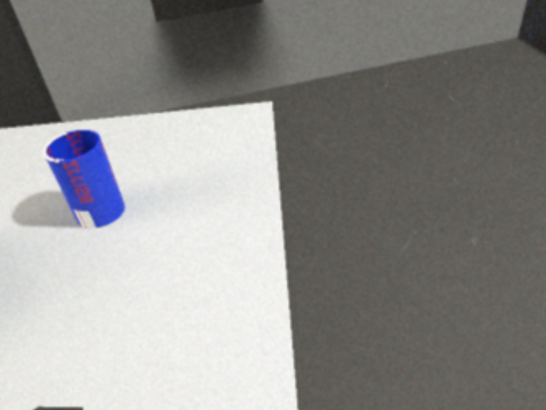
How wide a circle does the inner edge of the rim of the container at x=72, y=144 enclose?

3 centimeters

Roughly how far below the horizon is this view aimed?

41 degrees

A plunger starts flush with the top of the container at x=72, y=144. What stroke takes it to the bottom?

5 centimeters

